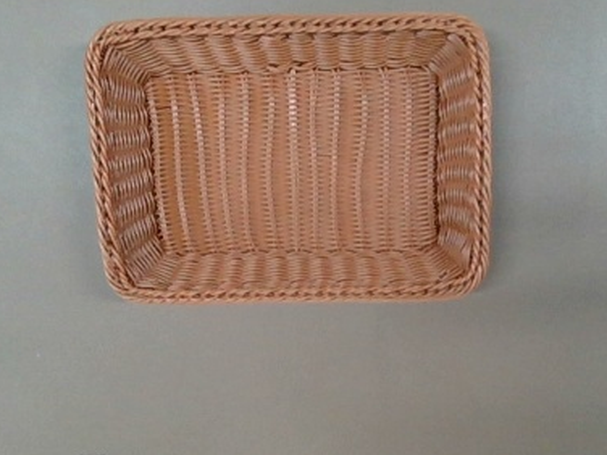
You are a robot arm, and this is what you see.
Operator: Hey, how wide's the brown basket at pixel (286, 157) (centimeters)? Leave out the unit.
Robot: 24.3
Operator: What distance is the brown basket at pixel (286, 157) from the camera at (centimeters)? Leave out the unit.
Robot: 60.1
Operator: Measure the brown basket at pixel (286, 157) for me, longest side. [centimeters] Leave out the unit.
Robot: 34.3
